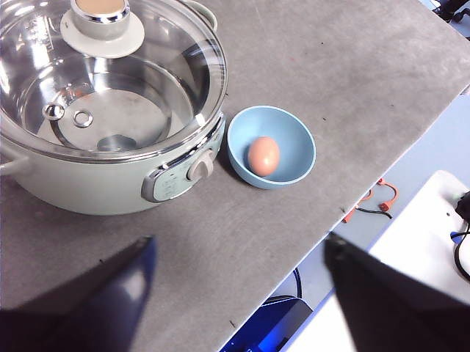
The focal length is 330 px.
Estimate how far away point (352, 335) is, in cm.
11.0
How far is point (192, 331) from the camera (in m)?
0.353
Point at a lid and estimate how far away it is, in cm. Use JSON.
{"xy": [77, 106], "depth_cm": 40.2}
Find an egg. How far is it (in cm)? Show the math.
Position in the image: (263, 152)
Edges: (248, 156), (279, 156)
Size in pixels = 279 - 248 = 31 px
Physical size: about 4.2 cm
Depth = focal length * physical size / size in pixels = 330 * 4.2 / 31 = 44.7 cm
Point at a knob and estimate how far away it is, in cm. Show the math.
Position in the image: (201, 169)
Edges: (190, 180), (214, 156)
Size in pixels = sqrt((214 - 190)^2 + (180 - 156)^2) = 34 px
Physical size: about 3.5 cm
Depth = focal length * physical size / size in pixels = 330 * 3.5 / 34 = 34.0 cm
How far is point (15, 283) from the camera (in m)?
0.335
